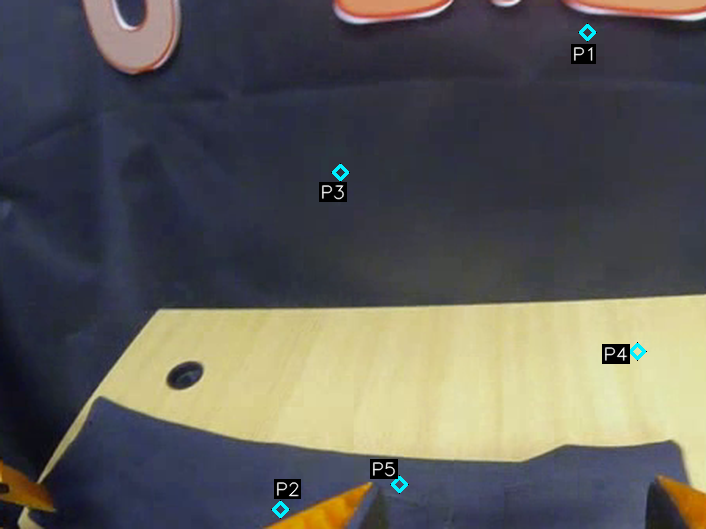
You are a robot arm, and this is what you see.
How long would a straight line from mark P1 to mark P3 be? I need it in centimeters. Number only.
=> 32.1
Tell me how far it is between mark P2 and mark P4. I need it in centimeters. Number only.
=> 41.4
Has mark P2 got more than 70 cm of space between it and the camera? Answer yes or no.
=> no
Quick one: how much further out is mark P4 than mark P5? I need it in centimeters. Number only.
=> 9.0
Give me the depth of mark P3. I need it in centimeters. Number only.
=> 58.3
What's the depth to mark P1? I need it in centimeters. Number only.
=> 38.7
